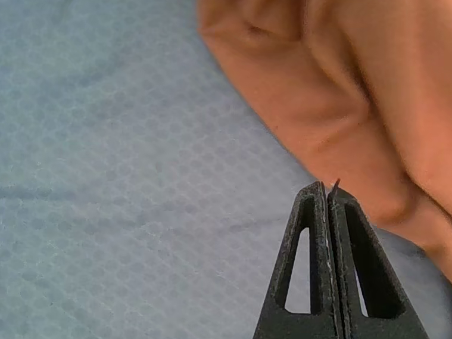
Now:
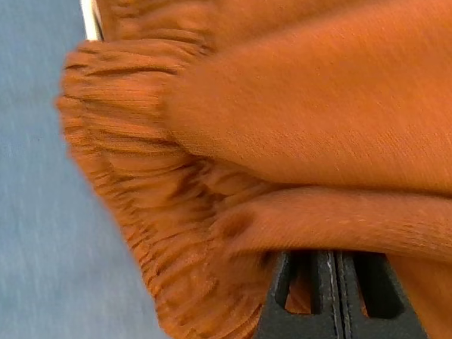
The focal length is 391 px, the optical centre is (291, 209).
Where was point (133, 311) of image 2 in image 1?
[209, 128]
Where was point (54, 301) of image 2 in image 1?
[155, 114]
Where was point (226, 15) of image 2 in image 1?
out of view
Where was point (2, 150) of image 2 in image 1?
[130, 8]
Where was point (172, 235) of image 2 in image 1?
[247, 73]
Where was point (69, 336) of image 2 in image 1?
[163, 140]
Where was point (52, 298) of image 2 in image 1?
[154, 112]
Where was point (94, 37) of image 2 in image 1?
out of view
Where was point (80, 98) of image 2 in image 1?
out of view
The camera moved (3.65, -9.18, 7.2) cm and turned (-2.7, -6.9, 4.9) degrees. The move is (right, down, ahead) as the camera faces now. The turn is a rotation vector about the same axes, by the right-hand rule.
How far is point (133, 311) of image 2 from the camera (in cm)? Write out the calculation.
Match in image 1: (209, 128)
Lens distortion: small
With the camera's turn undone = (209, 128) rotated by (2.7, 6.9, -4.9) degrees = (249, 116)
Parallax in y = 116 - 311 = -195 px
Pixels from centre = 116 - 209 = -93 px
Depth = (focal length * move down - pixels from centre * move ahead) / parallax = (391 * (-9.18) - (-93) * 7.2) / (-195) = (-3589.38 - (-669.6)) / (-195) = -2919.78 / (-195) = 15.0 cm
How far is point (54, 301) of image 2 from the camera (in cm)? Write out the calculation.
Match in image 1: (155, 114)
Lens distortion: small
With the camera's turn undone = (155, 114) rotated by (2.7, 6.9, -4.9) degrees = (196, 108)
Parallax in y = 108 - 301 = -193 px
Pixels from centre = 108 - 209 = -101 px
Depth = (focal length * move down - pixels from centre * move ahead) / parallax = (391 * (-9.18) - (-101) * 7.2) / (-193) = (-3589.38 - (-727.2)) / (-193) = -2862.18 / (-193) = 14.8 cm
